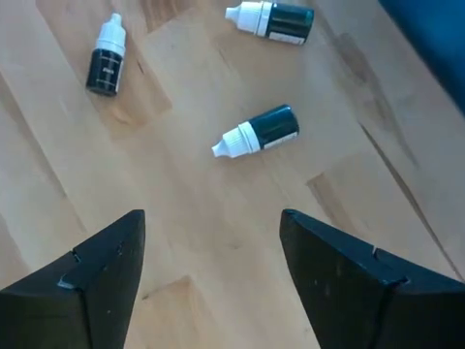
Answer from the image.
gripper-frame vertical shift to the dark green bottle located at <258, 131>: 0.017 m up
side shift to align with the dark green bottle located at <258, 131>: 0.026 m right
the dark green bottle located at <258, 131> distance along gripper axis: 0.074 m
